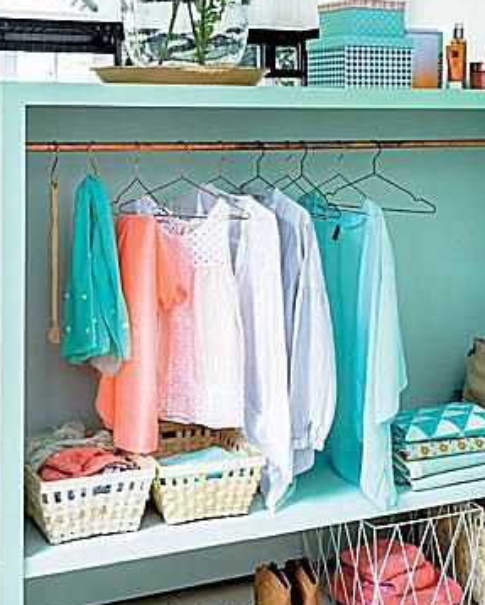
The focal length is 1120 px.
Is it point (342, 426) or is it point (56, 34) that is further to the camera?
point (56, 34)

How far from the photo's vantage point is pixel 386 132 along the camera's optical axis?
11.0 feet

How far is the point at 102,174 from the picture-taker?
3.00 meters

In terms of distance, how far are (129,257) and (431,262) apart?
1167mm

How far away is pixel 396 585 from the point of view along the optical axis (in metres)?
3.14

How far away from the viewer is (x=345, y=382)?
10.2 feet

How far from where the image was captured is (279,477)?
2.90m

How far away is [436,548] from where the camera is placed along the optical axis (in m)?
3.31

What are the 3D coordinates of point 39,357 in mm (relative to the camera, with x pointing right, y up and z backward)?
(-542, -144, -3010)

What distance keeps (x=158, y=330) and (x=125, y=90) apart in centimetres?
60

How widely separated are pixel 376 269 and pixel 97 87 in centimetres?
91

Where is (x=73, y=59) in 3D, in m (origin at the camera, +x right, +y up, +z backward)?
(-1.17, 1.68, -7.57)

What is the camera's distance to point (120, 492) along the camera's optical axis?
2.73 metres

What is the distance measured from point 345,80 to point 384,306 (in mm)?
612

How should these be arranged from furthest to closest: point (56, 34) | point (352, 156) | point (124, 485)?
point (56, 34) > point (352, 156) > point (124, 485)

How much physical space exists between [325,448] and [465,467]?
1.30 ft

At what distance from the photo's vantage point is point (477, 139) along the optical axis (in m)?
3.45

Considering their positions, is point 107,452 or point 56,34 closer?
point 107,452

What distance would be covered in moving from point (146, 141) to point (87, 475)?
92 cm

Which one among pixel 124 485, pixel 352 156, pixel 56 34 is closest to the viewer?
pixel 124 485

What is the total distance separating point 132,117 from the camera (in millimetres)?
3001

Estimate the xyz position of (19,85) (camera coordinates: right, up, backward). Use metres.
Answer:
(-0.49, 0.48, -2.41)
